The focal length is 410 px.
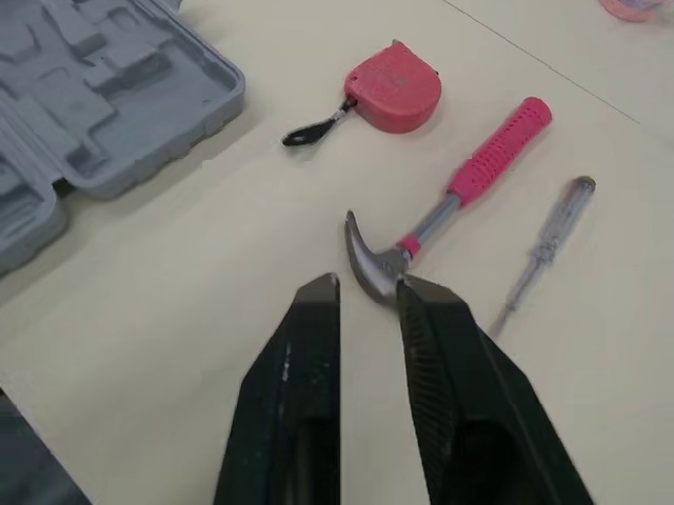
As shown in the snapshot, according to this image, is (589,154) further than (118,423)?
Yes

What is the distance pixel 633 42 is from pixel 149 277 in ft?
1.270

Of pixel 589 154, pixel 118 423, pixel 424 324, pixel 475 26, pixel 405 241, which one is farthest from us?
pixel 475 26

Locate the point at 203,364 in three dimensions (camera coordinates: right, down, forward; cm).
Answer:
(-6.4, 5.3, 19.6)

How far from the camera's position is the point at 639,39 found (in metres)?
0.319

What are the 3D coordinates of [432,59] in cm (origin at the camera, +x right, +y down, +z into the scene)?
(6.6, -13.8, 28.8)

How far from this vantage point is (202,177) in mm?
237

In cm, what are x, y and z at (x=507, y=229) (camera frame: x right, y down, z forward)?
(9.8, -1.4, 23.8)

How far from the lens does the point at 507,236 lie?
0.774ft

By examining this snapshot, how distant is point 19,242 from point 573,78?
1.184 ft

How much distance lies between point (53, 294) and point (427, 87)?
24.6 centimetres

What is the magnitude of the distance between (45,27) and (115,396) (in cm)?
24.6

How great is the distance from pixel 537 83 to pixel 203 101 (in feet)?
0.750

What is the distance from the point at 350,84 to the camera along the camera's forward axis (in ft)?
0.855

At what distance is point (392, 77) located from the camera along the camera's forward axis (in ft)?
0.875

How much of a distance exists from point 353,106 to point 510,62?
5.00 inches

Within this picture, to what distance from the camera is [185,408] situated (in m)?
0.188

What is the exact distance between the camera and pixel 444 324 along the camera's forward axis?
7.1 cm

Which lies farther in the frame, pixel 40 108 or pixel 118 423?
pixel 40 108

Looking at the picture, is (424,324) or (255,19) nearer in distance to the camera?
(424,324)

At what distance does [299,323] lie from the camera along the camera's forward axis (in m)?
0.071

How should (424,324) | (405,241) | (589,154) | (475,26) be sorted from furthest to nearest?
1. (475,26)
2. (589,154)
3. (405,241)
4. (424,324)

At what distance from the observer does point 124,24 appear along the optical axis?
0.271 meters
